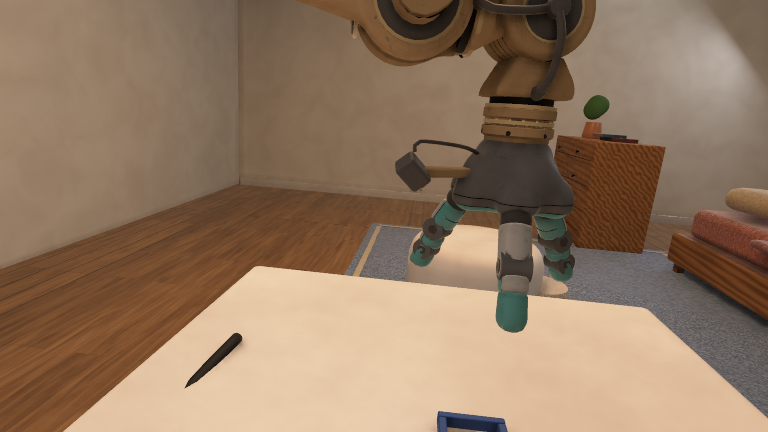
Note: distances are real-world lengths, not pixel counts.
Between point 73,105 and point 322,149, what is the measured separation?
287.3 centimetres

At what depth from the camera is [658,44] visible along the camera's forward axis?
482.5 cm

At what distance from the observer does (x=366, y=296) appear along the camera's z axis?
79.4cm

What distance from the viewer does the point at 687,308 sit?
2.665 m

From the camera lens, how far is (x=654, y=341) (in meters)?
0.705

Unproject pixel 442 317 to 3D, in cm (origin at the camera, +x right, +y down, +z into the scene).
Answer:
(9.9, 17.2, 73.4)

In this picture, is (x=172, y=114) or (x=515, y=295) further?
(x=172, y=114)

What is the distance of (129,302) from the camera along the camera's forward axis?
227.1 cm

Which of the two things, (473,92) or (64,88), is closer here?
(64,88)

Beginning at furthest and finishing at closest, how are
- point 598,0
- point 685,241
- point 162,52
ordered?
1. point 598,0
2. point 162,52
3. point 685,241

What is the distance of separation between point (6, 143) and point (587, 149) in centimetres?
418.2

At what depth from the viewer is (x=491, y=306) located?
0.791m

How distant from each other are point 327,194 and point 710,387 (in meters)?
5.004

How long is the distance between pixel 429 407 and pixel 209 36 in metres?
5.041

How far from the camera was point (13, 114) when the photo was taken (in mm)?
2548

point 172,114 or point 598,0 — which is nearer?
point 172,114

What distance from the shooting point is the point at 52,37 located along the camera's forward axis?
108.51 inches

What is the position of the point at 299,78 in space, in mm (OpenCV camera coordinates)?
(-1042, -1695, 5331)

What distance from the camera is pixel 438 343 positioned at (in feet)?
2.130

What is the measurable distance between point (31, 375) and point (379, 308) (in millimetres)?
1667

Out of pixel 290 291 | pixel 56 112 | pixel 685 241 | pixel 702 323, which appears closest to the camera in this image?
pixel 290 291

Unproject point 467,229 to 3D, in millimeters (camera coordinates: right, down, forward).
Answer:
(468, 76, 2425)

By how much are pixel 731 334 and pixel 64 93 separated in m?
4.318
